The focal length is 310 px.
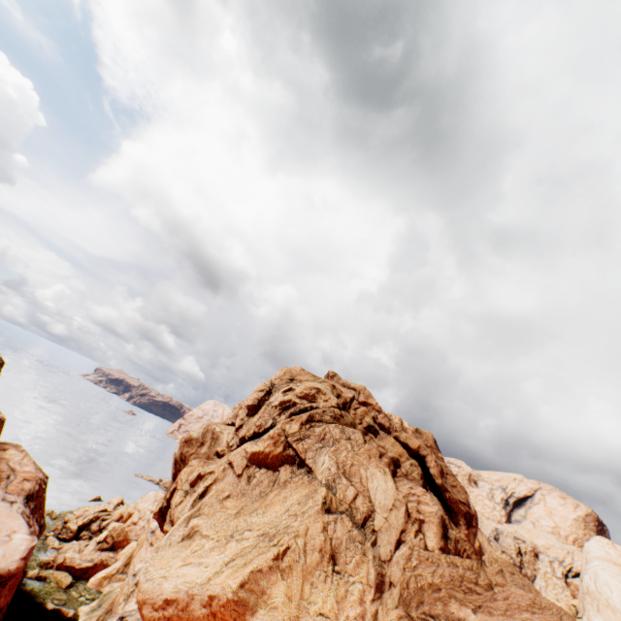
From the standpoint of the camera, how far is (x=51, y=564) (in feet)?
138

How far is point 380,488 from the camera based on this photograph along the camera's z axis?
29672mm

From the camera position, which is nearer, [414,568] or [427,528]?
[414,568]

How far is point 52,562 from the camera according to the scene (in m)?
42.2

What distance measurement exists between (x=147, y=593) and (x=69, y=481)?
68.7 meters

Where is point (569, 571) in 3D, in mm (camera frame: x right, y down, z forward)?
(66313, 66810, 79625)

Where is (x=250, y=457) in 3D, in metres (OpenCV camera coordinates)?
(-5.86, 14.43, 30.47)

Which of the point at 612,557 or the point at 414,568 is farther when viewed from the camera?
the point at 612,557

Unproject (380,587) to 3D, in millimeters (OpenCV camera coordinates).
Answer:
(5441, 21426, 24016)

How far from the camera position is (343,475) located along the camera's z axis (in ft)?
95.9

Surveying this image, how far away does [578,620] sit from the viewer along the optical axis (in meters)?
24.8

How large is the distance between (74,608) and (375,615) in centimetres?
3778

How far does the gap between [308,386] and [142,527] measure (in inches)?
1709

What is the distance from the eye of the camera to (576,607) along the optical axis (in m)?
37.4

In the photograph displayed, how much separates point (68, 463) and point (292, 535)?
8503cm

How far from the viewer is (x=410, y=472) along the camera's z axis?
35.4m

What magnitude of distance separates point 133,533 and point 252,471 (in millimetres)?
40145

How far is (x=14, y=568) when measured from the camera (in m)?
24.1

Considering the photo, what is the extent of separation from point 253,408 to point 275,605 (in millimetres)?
17467

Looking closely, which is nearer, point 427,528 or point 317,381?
point 427,528

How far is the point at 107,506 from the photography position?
56.9m

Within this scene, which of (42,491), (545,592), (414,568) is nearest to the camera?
(414,568)

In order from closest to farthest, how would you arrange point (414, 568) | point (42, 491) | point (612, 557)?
point (414, 568), point (612, 557), point (42, 491)
